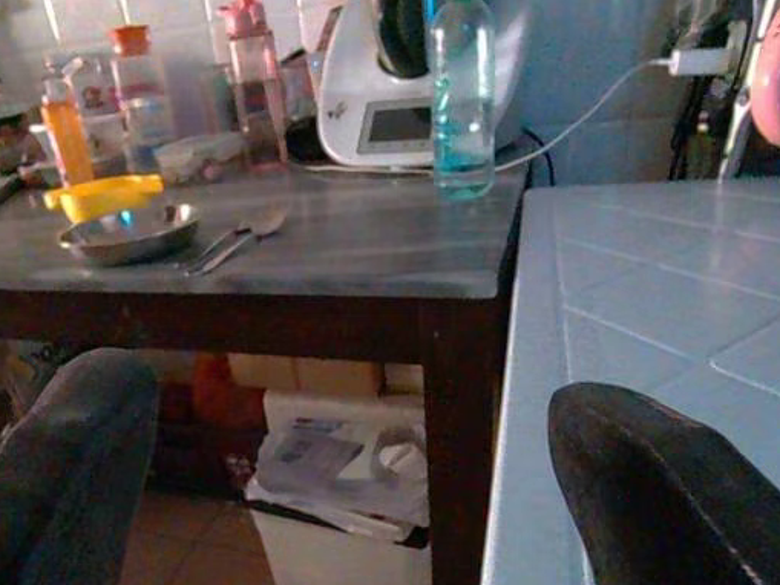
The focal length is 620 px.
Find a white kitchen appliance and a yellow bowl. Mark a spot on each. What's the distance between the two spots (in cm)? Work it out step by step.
White kitchen appliance: at (374, 111), depth: about 85.5 cm
Yellow bowl: at (88, 201), depth: about 71.3 cm
Gap across the image: about 38.0 cm
Depth gap = 85.5 - 71.3 = 14.2 cm
Straight-line distance = sqrt(gap across the image^2 + depth gap^2) = sqrt(38.0^2 + 14.2^2) = 40.6 cm
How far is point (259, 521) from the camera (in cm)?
102.1
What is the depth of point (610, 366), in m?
0.322
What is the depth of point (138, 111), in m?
1.031
